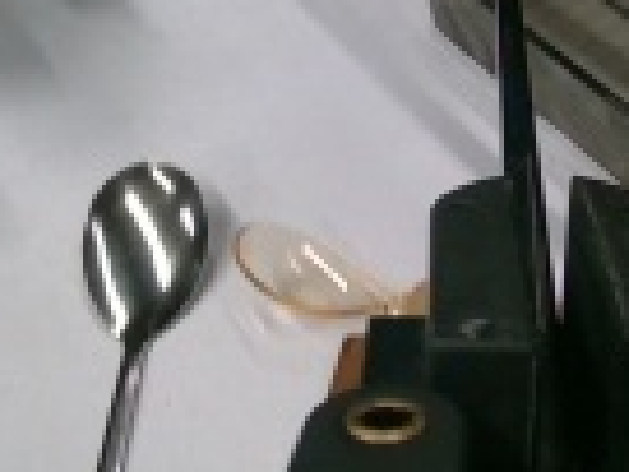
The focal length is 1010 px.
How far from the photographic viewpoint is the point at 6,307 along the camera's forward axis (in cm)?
30.1

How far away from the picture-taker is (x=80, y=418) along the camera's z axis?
0.27 meters

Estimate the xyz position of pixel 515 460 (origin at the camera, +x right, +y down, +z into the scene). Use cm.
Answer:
(1.5, 1.7, 7.4)

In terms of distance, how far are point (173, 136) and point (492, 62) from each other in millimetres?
106

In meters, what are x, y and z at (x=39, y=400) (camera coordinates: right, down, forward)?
(-0.071, 0.042, 0.276)

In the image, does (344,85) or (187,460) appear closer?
(187,460)

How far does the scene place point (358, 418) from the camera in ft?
0.23

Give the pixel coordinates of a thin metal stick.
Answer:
[511,67]

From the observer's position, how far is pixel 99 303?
285mm

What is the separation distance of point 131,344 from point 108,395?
15 mm

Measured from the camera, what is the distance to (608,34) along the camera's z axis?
0.787 ft

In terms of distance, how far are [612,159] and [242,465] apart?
0.13 metres

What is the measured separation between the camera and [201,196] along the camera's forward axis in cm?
29.2

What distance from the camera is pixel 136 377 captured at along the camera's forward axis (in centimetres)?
27.2

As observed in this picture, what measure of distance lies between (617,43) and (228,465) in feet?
0.46

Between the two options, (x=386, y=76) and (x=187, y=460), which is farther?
(x=386, y=76)

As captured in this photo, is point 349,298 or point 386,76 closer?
point 349,298

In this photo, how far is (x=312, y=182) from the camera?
304mm
